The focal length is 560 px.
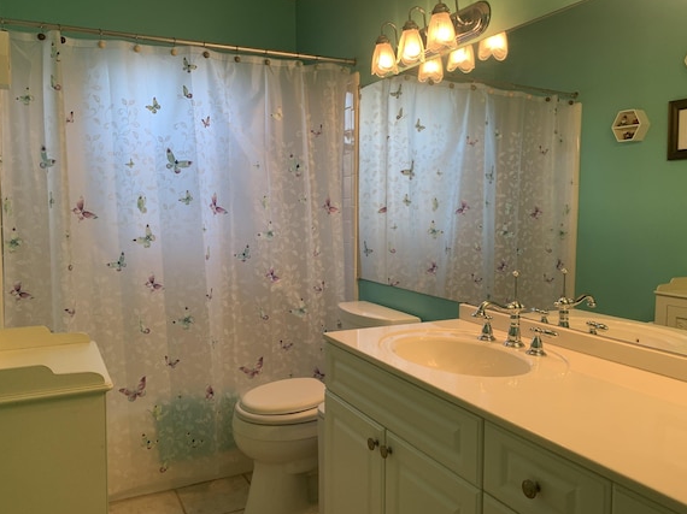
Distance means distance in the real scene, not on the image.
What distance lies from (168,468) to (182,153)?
1.44 metres

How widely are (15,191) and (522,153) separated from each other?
1.93 metres

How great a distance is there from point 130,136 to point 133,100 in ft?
0.51

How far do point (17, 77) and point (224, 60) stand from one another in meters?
0.83

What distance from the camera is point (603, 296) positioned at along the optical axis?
5.05 feet

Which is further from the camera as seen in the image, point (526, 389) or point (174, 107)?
point (174, 107)

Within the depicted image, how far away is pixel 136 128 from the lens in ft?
7.86

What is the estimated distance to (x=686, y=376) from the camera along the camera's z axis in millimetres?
1280

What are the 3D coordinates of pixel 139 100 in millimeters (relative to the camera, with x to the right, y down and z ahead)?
(-872, -670, 2398)

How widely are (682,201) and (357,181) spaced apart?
1653mm

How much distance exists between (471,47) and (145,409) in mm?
2043

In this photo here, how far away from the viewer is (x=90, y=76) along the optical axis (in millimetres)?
2321

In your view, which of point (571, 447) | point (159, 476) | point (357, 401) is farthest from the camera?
point (159, 476)

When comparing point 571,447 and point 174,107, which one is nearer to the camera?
point 571,447

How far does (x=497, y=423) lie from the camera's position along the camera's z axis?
1096mm

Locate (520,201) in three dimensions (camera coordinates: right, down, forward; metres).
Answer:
(0.58, -0.18, 1.82)

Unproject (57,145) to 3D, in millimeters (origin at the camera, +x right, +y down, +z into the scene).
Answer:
(-1154, -453, 2275)

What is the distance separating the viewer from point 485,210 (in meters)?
2.00

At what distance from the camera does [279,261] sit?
106 inches

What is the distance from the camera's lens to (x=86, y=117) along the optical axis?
2329 mm

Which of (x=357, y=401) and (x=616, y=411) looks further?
(x=357, y=401)

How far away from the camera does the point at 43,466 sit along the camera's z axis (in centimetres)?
136

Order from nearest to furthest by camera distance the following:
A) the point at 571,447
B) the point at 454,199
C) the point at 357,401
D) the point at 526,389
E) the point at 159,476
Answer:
the point at 571,447, the point at 526,389, the point at 357,401, the point at 454,199, the point at 159,476
